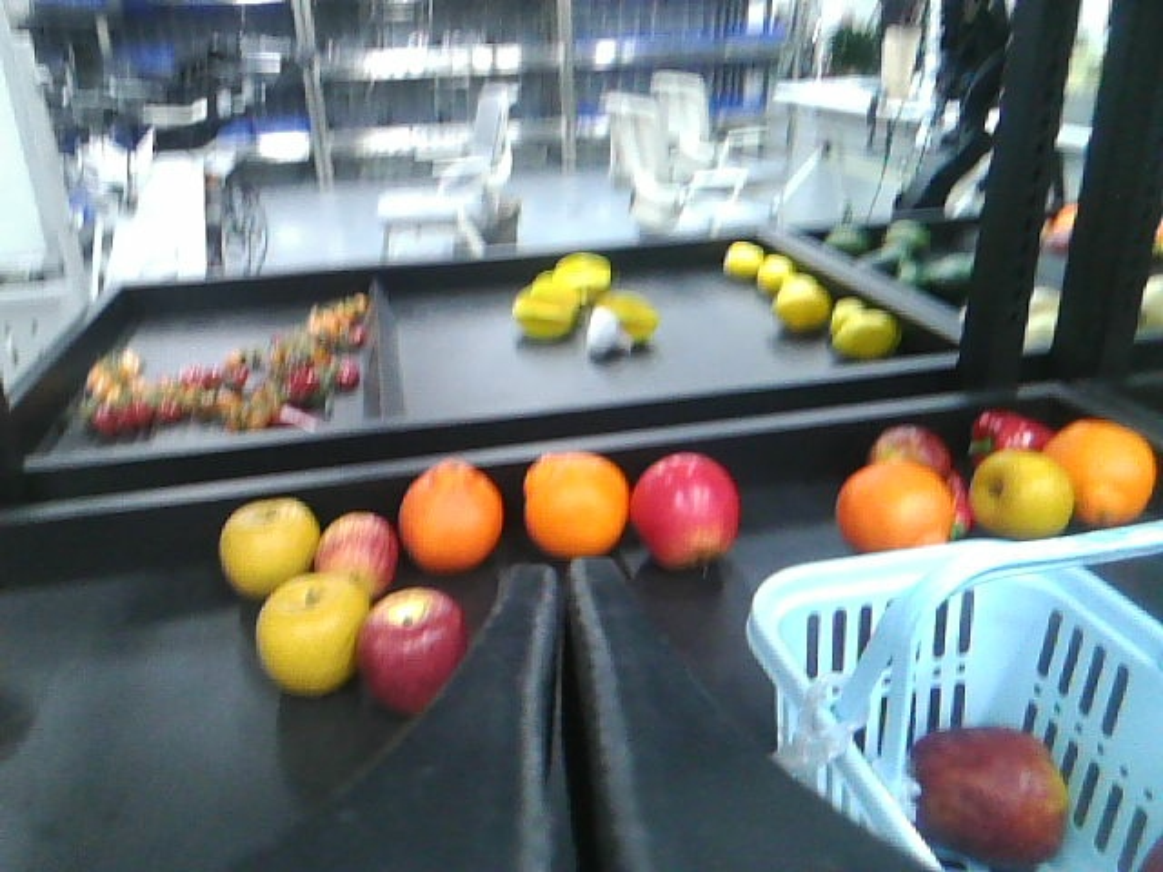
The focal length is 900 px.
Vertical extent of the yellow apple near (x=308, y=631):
6.5 cm.
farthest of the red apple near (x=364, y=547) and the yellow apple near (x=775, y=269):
The yellow apple.
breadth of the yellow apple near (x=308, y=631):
7.1 cm.
